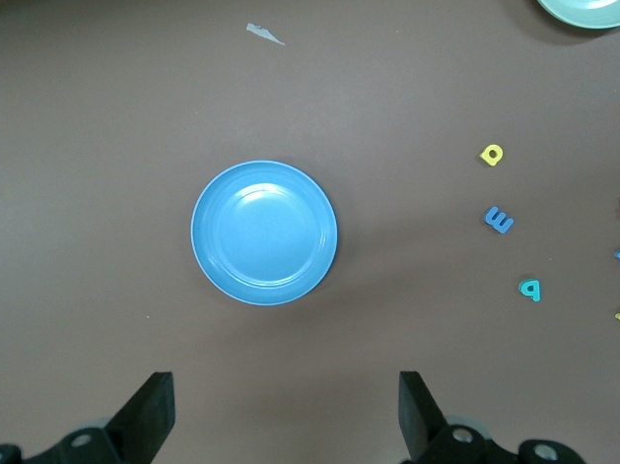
From the lens, point (130, 263) is about 0.55 m away.
From the viewpoint, point (57, 399) is farther than point (202, 83) by approximately 0.08 m.
From the lens, point (274, 120) is about 0.52 m away.
